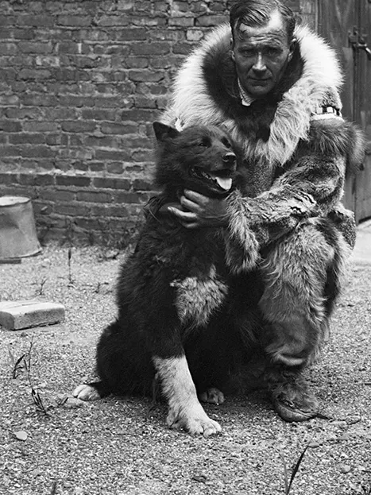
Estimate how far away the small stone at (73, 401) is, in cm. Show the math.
Edge pixels: (56, 399), (86, 405)
Physical size ≈ 12.8 cm
Size in pixels = √((86 − 56)² + (405 − 399)²) = 31 px
Focal length ≈ 920 px
Distance from the camera = focal length × physical size / size in pixels = 920 × 12.8 / 31 = 379.9 cm
